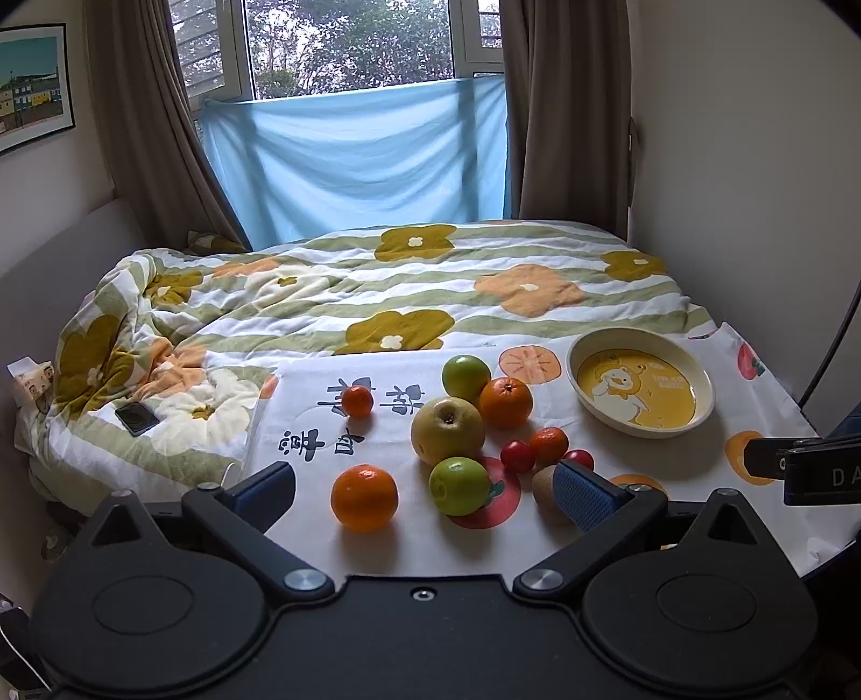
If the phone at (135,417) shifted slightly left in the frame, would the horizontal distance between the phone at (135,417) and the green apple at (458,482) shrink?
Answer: No
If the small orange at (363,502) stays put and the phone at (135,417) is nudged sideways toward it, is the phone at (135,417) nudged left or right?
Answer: Right
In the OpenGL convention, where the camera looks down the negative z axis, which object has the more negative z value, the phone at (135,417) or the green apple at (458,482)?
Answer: The phone
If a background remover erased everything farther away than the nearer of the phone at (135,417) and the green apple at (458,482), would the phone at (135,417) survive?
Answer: No
